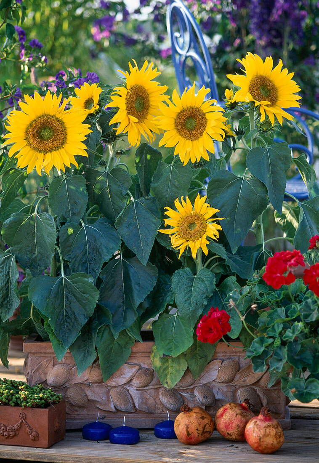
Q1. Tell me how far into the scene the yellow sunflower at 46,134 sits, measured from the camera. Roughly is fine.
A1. ~1.4m.

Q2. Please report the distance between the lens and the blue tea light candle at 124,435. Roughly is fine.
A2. ~1.4m.

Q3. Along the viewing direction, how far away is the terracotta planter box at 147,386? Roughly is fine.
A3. ~1.5m.

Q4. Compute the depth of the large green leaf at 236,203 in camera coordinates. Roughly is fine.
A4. ~1.5m.

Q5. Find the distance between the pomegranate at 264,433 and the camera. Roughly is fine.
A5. ~1.3m.

